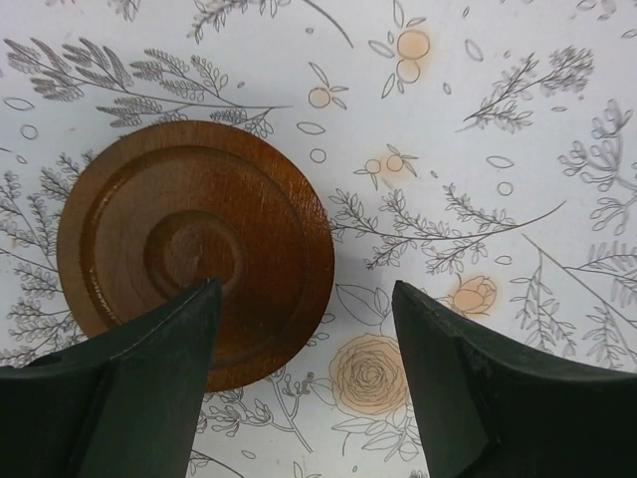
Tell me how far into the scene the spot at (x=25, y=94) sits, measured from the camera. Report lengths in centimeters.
15.4 cm
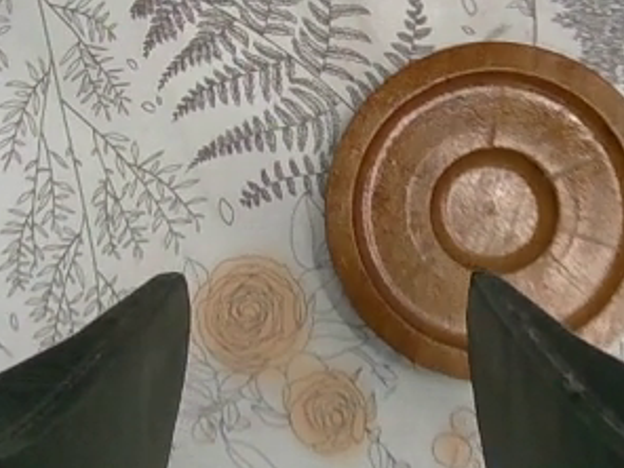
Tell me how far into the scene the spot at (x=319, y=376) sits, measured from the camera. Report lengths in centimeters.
27.9 cm
